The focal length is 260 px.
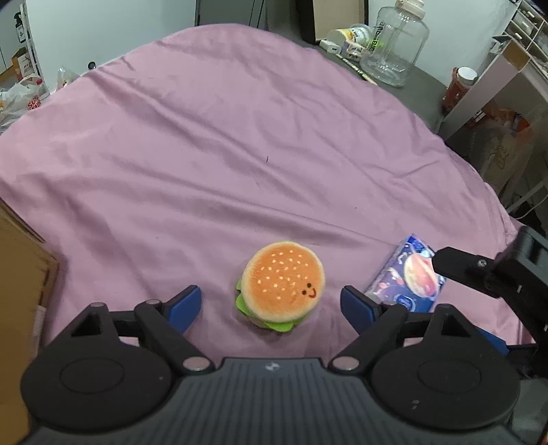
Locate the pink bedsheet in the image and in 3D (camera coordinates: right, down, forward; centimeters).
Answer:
[240, 154], at (-2.7, -6.3, 21.2)

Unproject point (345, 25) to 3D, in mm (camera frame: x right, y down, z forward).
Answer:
(198, -546, 502)

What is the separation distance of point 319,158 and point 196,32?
0.348 meters

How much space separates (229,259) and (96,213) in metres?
0.111

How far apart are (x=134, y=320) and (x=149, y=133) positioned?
188 millimetres

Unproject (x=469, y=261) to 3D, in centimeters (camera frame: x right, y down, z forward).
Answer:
(9.8, 1.6, 9.8)

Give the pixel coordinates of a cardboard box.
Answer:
(24, 274)

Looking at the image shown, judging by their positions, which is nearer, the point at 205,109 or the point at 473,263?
the point at 473,263

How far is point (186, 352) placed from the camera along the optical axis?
6.4cm

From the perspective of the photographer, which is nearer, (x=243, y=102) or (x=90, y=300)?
(x=90, y=300)

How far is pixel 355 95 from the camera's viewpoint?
0.296m

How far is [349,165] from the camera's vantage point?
0.757 ft

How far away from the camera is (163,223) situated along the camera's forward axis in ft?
0.550

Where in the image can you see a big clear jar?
(394,41)

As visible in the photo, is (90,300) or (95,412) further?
(90,300)

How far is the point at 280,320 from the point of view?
0.420ft

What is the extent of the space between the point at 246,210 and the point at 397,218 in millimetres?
134

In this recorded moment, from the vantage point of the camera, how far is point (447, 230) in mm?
214

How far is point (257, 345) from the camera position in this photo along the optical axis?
5.50 inches

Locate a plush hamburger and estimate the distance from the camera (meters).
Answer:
[282, 281], 0.137 meters

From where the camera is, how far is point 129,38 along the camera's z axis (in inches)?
32.67
